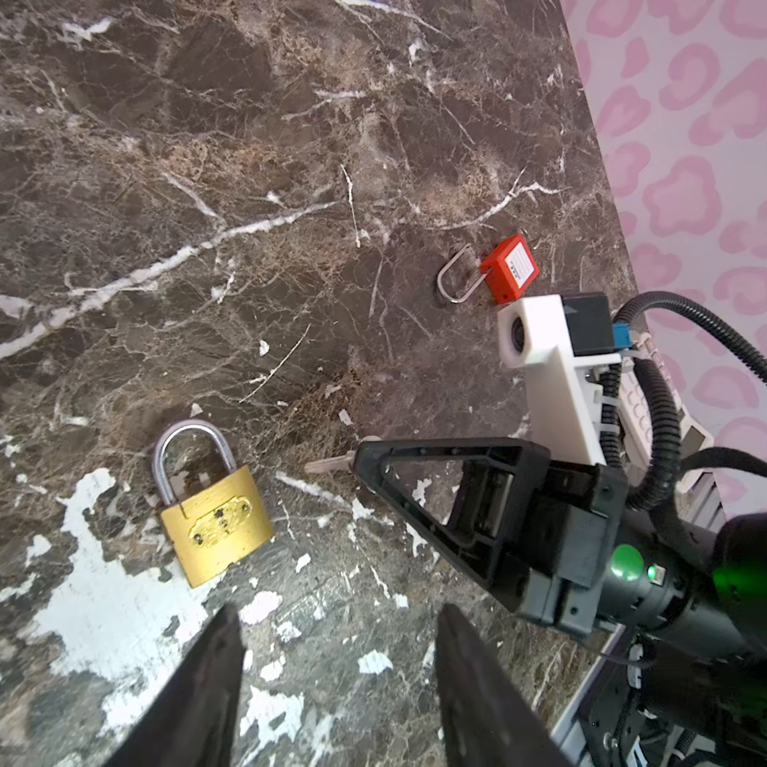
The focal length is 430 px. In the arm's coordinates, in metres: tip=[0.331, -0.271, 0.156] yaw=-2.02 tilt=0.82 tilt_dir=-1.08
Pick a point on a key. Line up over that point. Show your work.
Key: pixel (328, 464)
Where the gripper would land: (179, 541)
Gap right in the image ≈ 0.089 m
Gap up in the image ≈ 0.033 m
Image right, in the arm's axes = (cos(yaw), sin(yaw)) = (cos(-2.02), sin(-2.02)) = (-0.434, -0.901)
Image up, in the arm's axes = (-sin(yaw), cos(yaw)) = (0.901, -0.434)
Move = gap right × image right + gap up × image up = 0.089 × (-0.434, -0.901) + 0.033 × (0.901, -0.434) = (-0.009, -0.095) m
Target = tip + move = (0.331, -0.271) + (-0.009, -0.095) = (0.322, -0.366) m
Distance to move = √((-0.009)² + (-0.095)²) = 0.095 m
Lined up before moving (within 0.02 m)? 0.095 ≥ 0.02, so no
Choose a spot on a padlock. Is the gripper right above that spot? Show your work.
Padlock: pixel (218, 525)
Where the gripper would land: (179, 541)
Gap right in the image ≈ 0.017 m
Gap up in the image ≈ 0.006 m
Image right, in the arm's axes = (cos(yaw), sin(yaw)) = (cos(-2.02), sin(-2.02)) = (-0.434, -0.901)
Image up, in the arm's axes = (-sin(yaw), cos(yaw)) = (0.901, -0.434)
Move = gap right × image right + gap up × image up = 0.017 × (-0.434, -0.901) + 0.006 × (0.901, -0.434) = (-0.002, -0.018) m
Target = tip + move = (0.331, -0.271) + (-0.002, -0.018) = (0.329, -0.289) m
Distance to move = √((-0.002)² + (-0.018)²) = 0.018 m
Lined up (within 0.02 m)? 0.018 < 0.02, so yes
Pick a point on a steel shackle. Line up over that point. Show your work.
Steel shackle: pixel (188, 424)
Where the gripper would land: (179, 541)
Gap right in the image ≈ 0.002 m
Gap up in the image ≈ 0.052 m
Image right, in the arm's axes = (cos(yaw), sin(yaw)) = (cos(-2.02), sin(-2.02)) = (-0.434, -0.901)
Image up, in the arm's axes = (-sin(yaw), cos(yaw)) = (0.901, -0.434)
Move = gap right × image right + gap up × image up = 0.002 × (-0.434, -0.901) + 0.052 × (0.901, -0.434) = (0.046, -0.024) m
Target = tip + move = (0.331, -0.271) + (0.046, -0.024) = (0.377, -0.295) m
Distance to move = √(0.046² + (-0.024)²) = 0.052 m
Lined up before moving (within 0.02 m)? 0.052 ≥ 0.02, so no
